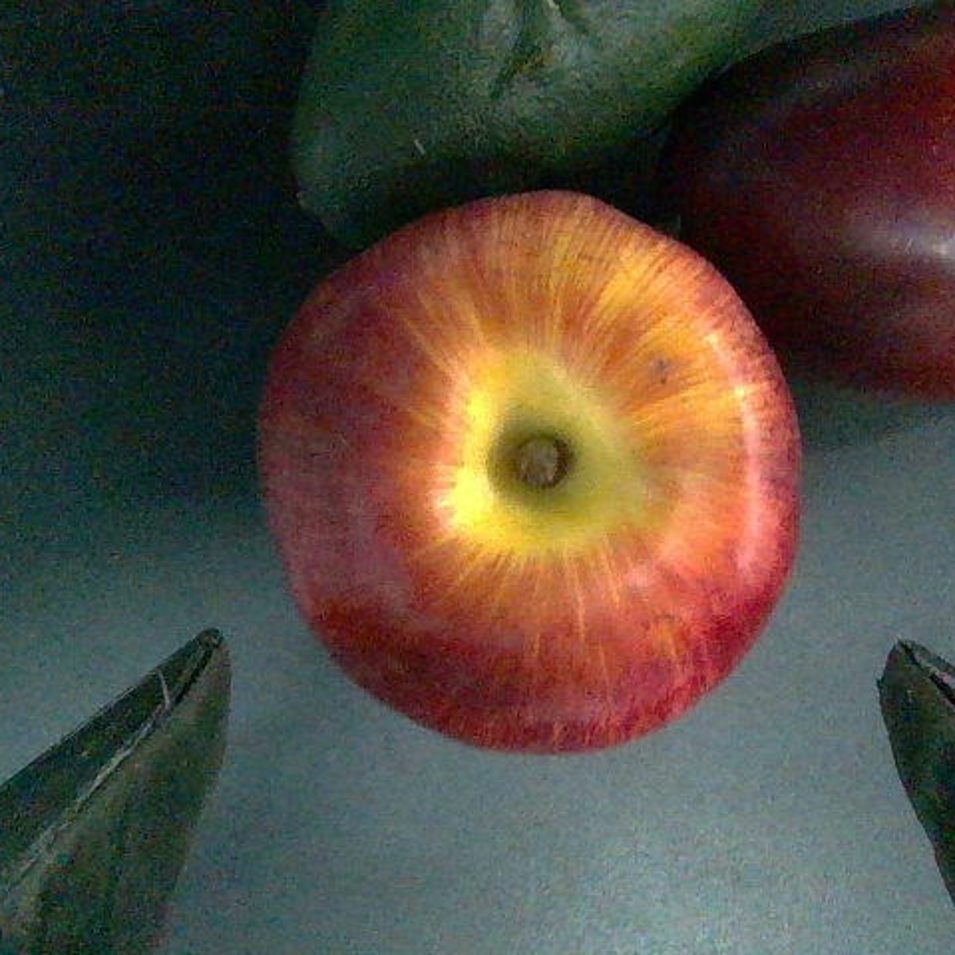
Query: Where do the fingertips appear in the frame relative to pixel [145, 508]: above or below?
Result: below
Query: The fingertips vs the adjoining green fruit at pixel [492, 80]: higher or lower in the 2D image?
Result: lower
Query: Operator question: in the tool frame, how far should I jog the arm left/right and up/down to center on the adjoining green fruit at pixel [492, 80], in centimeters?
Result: left: 0.8 cm; up: 6.3 cm
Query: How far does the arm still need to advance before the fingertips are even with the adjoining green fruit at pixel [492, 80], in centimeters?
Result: 5.4 cm
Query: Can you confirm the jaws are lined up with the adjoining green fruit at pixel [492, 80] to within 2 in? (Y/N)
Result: N
